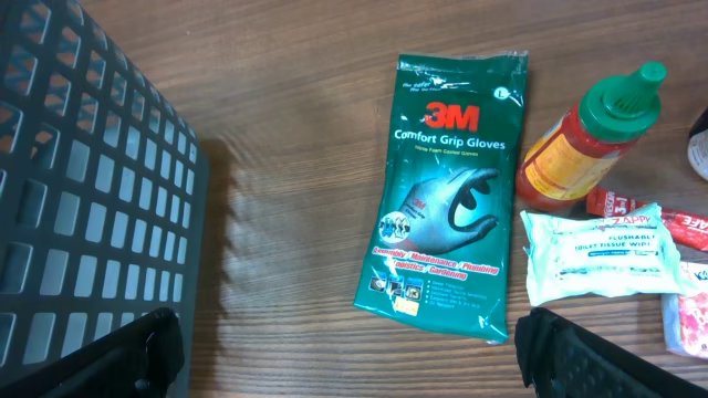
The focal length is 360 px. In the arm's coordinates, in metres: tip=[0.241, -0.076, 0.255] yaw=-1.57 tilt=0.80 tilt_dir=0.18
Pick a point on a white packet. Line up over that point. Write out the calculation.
White packet: at (611, 255)
Spot straight below the gripper: (402, 324)
Gap right in the picture ≈ 0.176 m
Gap up in the picture ≈ 0.056 m
Picture right, in the arm's axes = (cos(yaw), sin(yaw)) = (cos(-1.57), sin(-1.57)) = (0.001, -1.000)
Picture up, in the arm's axes = (-sin(yaw), cos(yaw)) = (1.000, 0.001)
Move = gap right × picture right + gap up × picture up = 0.176 × (0.001, -1.000) + 0.056 × (1.000, 0.001) = (0.056, -0.176) m
New position = tip + move = (0.241, -0.076) + (0.056, -0.176) = (0.297, -0.252) m
Distance to move = √(0.056² + (-0.176)²) = 0.185 m
Lined up before the move (within 0.02 m)? 0.185 ≥ 0.02, so no
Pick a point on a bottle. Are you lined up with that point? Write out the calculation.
Bottle: at (571, 158)
Spot straight below the gripper: (402, 324)
Gap right in the picture ≈ 0.130 m
Gap up in the picture ≈ 0.115 m
Picture right, in the arm's axes = (cos(yaw), sin(yaw)) = (cos(-1.57), sin(-1.57)) = (0.001, -1.000)
Picture up, in the arm's axes = (-sin(yaw), cos(yaw)) = (1.000, 0.001)
Move = gap right × picture right + gap up × picture up = 0.130 × (0.001, -1.000) + 0.115 × (1.000, 0.001) = (0.115, -0.130) m
New position = tip + move = (0.241, -0.076) + (0.115, -0.130) = (0.356, -0.206) m
Distance to move = √(0.115² + (-0.130)²) = 0.174 m
Lined up (within 0.02 m)? 0.174 ≥ 0.02, so no
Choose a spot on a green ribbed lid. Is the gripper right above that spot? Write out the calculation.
Green ribbed lid: at (621, 105)
Spot straight below the gripper: (402, 324)
Gap right in the picture ≈ 0.140 m
Gap up in the picture ≈ 0.124 m
Picture right, in the arm's axes = (cos(yaw), sin(yaw)) = (cos(-1.57), sin(-1.57)) = (0.001, -1.000)
Picture up, in the arm's axes = (-sin(yaw), cos(yaw)) = (1.000, 0.001)
Move = gap right × picture right + gap up × picture up = 0.140 × (0.001, -1.000) + 0.124 × (1.000, 0.001) = (0.124, -0.140) m
New position = tip + move = (0.241, -0.076) + (0.124, -0.140) = (0.365, -0.216) m
Distance to move = √(0.124² + (-0.140)²) = 0.187 m
Lined up (within 0.02 m)? 0.187 ≥ 0.02, so no
